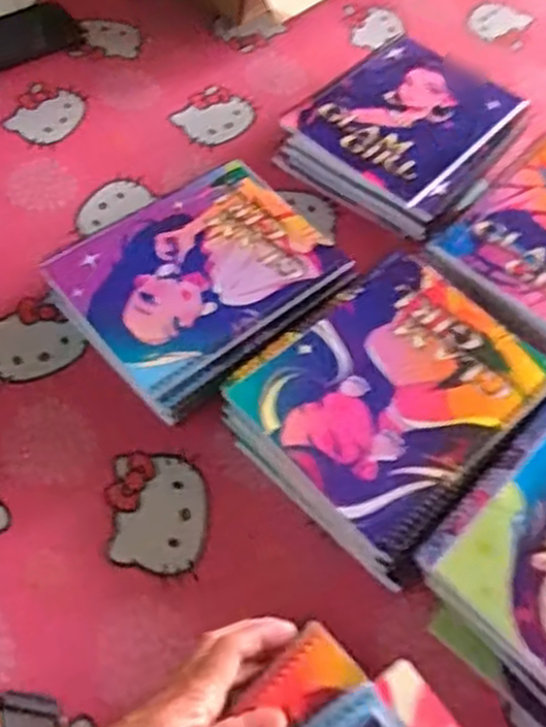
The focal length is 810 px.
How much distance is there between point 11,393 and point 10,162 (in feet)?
0.786

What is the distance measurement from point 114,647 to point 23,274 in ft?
0.975

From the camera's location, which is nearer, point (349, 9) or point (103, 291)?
point (103, 291)

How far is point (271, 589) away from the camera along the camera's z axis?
561 millimetres

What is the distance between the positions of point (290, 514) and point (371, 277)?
0.198 metres

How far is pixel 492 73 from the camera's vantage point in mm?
872

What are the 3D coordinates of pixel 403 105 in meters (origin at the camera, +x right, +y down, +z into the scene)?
(0.124, -0.246, 0.755)

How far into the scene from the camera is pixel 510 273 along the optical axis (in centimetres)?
66.1

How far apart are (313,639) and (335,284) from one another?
0.258 metres

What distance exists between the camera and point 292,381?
59.0 centimetres

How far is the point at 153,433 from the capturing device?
599mm

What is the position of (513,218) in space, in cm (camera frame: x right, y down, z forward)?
(20.4, -12.5, 69.2)

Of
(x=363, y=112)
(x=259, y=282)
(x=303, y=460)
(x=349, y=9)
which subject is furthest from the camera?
(x=349, y=9)

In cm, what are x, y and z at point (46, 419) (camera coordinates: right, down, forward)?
(-16.7, 4.0, 60.2)

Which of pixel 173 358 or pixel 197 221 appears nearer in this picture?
pixel 173 358

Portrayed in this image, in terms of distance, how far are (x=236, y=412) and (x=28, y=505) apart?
157 millimetres

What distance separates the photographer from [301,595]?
0.563 meters

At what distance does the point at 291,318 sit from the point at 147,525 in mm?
185

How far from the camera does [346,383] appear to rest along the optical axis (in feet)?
1.945

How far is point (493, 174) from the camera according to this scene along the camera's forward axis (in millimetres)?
716

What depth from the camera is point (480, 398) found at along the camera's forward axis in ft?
1.951

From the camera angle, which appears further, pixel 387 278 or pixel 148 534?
pixel 387 278

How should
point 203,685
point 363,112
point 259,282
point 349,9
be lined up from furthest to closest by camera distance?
point 349,9, point 363,112, point 259,282, point 203,685
